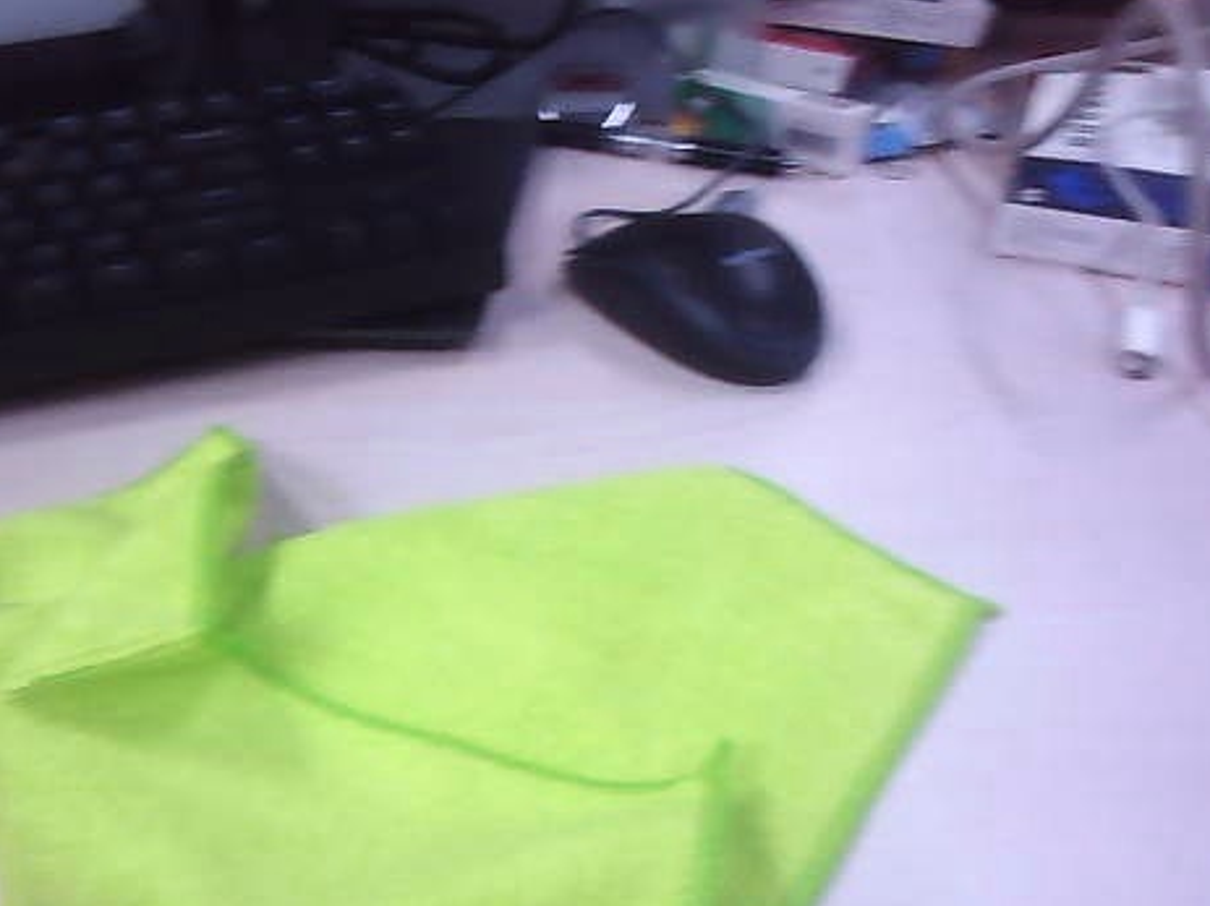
### If the items were numbered upward starting from the bottom of the picture, which of the lime-green rag or the black computer mouse gets the smaller number?
A: the lime-green rag
B: the black computer mouse
A: the lime-green rag

### If depth keying removed only the more distant of the lime-green rag and the black computer mouse, would the black computer mouse disappear from the picture?
A: yes
B: no
A: yes

